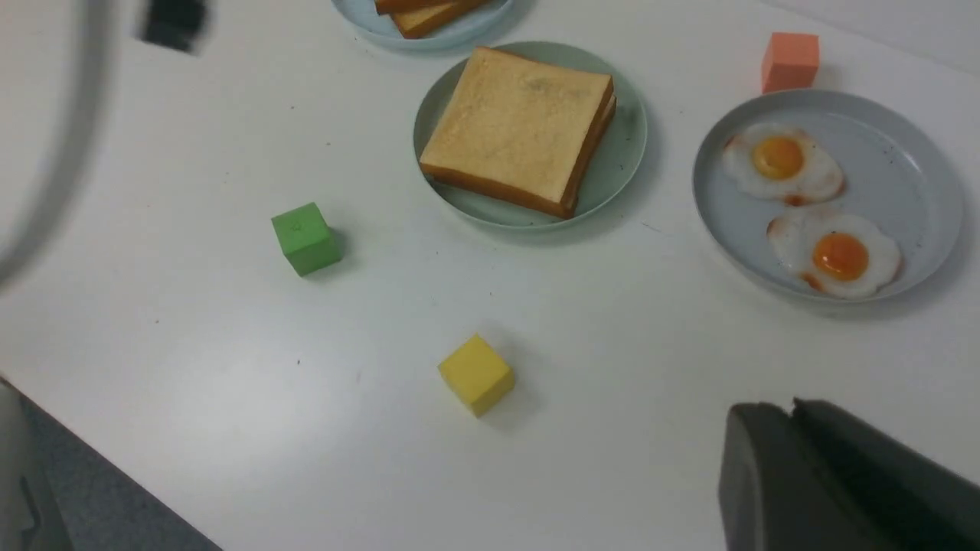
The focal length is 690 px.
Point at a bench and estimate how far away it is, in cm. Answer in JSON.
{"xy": [368, 466], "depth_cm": 47.9}
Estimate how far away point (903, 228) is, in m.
0.538
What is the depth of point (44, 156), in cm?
61.2
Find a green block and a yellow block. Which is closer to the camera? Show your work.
Green block: pixel (305, 238), depth ≈ 51.6 cm
Yellow block: pixel (476, 374), depth ≈ 46.3 cm
Comparison: 46.3 < 51.6
Closer to the camera: yellow block
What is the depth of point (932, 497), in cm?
8.6
